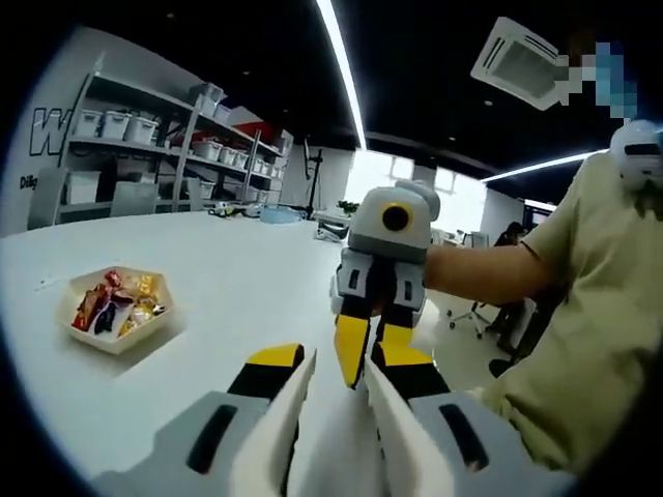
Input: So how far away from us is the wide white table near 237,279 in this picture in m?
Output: Close to 0.43m.
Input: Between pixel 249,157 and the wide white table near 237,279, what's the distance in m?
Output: Just about 3.45m.
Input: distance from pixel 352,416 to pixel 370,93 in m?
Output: 3.76m or so.
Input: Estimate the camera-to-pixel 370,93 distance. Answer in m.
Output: Roughly 2.81m.
